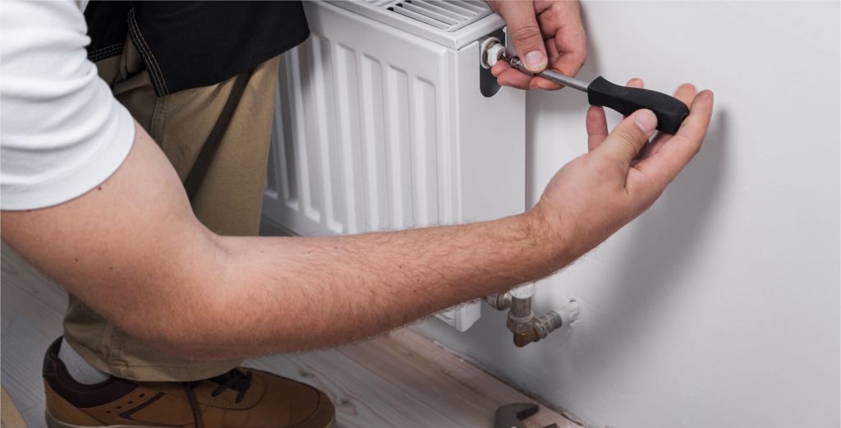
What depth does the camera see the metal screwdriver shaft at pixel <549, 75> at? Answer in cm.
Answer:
145.0
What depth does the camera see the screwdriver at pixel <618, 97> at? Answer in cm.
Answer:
136.9
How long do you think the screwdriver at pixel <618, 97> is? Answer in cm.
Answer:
17.8
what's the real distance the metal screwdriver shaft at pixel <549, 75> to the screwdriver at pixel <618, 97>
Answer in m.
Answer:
0.102
